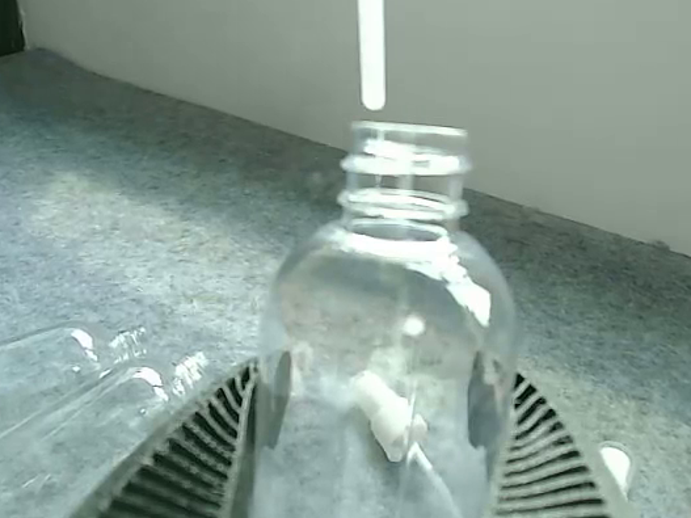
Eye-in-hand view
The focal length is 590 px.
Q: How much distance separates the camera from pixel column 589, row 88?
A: Pixel column 589, row 88 sits about 40.5 centimeters away.
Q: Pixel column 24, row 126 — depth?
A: Close to 51.8 centimeters.
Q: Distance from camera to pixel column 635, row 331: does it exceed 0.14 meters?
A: yes
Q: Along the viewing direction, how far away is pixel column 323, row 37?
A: About 48.6 centimeters.
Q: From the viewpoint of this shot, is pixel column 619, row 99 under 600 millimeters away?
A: yes
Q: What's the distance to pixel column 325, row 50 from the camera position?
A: Close to 49.1 centimeters.
